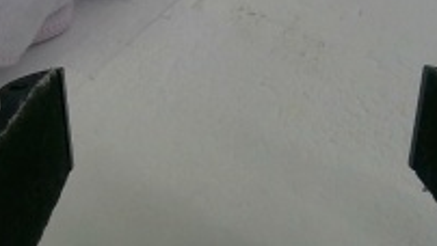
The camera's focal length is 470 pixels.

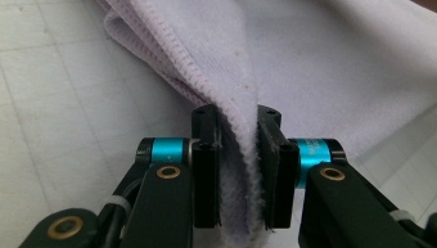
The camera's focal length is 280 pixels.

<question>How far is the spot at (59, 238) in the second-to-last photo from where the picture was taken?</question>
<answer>Around 147 mm.</answer>
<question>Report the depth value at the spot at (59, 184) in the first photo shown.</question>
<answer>The depth is 95 mm.</answer>
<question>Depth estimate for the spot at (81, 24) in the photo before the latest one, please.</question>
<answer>The camera is 209 mm from the spot at (81, 24) in the photo before the latest one.</answer>
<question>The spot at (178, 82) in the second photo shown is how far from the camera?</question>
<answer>Around 108 mm.</answer>
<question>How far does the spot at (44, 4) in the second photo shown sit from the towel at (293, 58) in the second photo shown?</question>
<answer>The distance is about 128 mm.</answer>
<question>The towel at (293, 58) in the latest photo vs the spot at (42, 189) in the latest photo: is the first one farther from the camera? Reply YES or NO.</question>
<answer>YES.</answer>
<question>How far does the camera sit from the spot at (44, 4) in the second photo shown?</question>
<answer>Approximately 116 mm.</answer>
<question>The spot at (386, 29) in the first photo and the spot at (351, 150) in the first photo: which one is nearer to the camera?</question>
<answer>That would be the spot at (351, 150) in the first photo.</answer>
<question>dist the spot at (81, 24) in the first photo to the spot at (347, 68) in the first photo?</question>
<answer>Around 118 mm.</answer>
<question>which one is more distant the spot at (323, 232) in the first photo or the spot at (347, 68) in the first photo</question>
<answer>The spot at (347, 68) in the first photo is further.</answer>
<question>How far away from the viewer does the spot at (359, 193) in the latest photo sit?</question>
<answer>Depth: 63 mm.</answer>
